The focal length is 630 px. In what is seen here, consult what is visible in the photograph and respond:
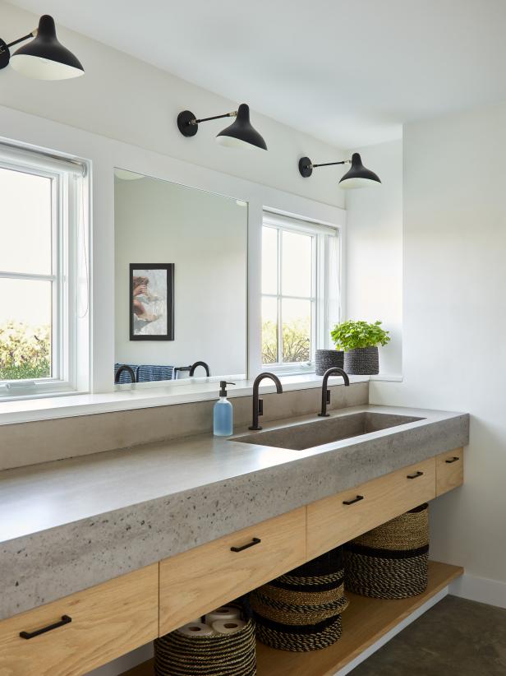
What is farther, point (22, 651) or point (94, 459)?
point (94, 459)

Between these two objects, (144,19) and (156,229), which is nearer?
(144,19)

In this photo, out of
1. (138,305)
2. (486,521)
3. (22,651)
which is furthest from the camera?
(486,521)

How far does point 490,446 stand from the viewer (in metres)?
3.17

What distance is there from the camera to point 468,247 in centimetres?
324

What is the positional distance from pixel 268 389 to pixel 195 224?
2.69 ft

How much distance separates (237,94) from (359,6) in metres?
0.90

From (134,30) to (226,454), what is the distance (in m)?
1.59

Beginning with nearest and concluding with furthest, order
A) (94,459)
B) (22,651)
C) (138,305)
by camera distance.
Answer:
(22,651), (94,459), (138,305)

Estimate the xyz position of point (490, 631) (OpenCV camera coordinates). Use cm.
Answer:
(110, 135, 289)

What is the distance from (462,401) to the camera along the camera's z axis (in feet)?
10.7

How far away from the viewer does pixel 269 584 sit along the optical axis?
2.54m

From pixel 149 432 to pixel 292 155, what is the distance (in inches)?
72.3

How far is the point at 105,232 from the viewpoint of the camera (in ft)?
8.04

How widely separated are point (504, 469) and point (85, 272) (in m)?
2.23

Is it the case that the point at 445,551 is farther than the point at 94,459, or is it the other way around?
the point at 445,551

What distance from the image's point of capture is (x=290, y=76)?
2.75 meters

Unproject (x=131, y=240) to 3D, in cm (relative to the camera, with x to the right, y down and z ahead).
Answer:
(-50, -40, 255)

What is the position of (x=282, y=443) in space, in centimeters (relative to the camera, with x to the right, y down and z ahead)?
(13, 46, 274)

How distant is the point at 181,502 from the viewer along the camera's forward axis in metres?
1.63

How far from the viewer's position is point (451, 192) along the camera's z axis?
3305 millimetres

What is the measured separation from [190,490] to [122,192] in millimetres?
1354

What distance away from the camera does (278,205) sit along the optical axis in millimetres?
3297
